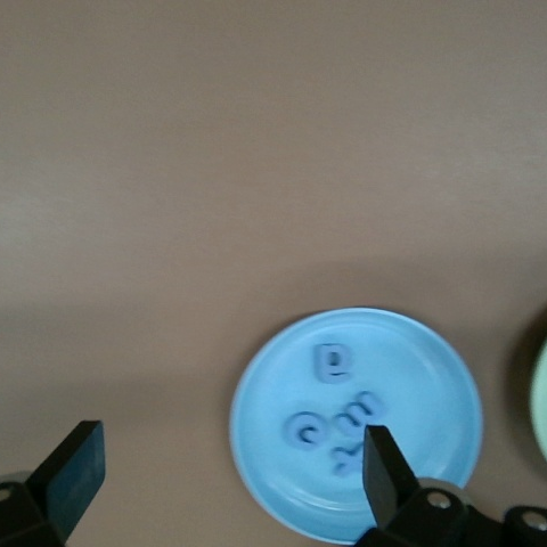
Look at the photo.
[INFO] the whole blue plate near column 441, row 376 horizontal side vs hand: right
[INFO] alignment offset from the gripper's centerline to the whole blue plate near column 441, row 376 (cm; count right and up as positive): 15.5, -3.4
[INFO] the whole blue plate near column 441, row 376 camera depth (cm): 35.5
